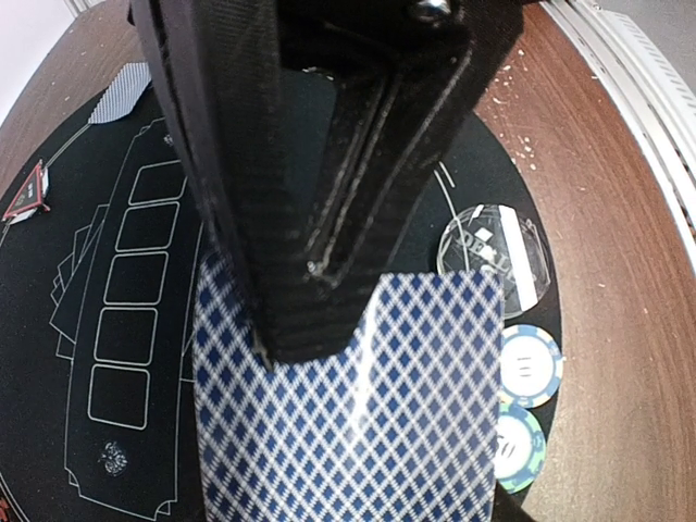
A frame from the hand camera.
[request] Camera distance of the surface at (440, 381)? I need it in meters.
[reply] 0.062 m
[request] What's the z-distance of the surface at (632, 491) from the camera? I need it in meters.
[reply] 0.130 m
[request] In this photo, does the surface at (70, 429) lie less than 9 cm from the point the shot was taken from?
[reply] No
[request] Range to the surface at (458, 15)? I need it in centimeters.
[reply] 4.7 cm
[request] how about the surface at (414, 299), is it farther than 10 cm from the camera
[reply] No
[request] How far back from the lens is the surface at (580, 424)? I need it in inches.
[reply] 5.8 in
